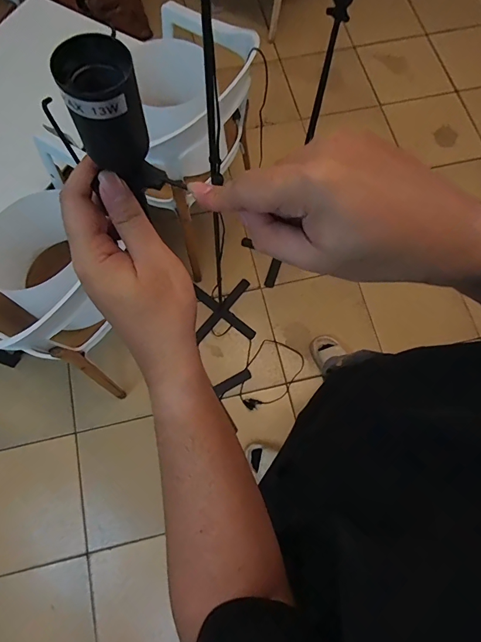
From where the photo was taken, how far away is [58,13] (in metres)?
1.53

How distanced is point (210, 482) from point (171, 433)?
4.6 cm

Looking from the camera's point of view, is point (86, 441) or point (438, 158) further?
point (438, 158)

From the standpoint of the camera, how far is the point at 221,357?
159.5cm

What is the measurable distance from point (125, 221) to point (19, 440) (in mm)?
1571

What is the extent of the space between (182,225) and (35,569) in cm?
133.0

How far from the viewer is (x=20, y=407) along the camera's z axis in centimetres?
154.0

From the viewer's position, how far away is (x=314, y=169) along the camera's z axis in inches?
7.24

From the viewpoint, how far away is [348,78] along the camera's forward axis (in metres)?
2.04

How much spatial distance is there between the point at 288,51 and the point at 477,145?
1202 mm

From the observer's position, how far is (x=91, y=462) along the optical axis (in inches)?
59.36

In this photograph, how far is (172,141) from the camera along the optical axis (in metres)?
1.03

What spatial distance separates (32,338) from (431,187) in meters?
0.92

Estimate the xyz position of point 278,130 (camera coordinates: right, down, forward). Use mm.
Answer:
(197, -988, 2010)

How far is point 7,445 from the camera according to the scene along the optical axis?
1.47 m

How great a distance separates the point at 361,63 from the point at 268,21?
569mm

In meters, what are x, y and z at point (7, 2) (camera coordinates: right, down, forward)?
(-0.934, -1.275, 1.549)

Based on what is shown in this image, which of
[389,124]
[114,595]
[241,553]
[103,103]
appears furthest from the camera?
[389,124]

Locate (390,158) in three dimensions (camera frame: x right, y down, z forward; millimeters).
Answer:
(78, -84, 201)

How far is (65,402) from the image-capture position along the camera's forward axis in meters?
1.64

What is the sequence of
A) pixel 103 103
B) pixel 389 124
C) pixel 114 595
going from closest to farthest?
pixel 103 103 < pixel 114 595 < pixel 389 124

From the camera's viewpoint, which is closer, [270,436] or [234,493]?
[234,493]
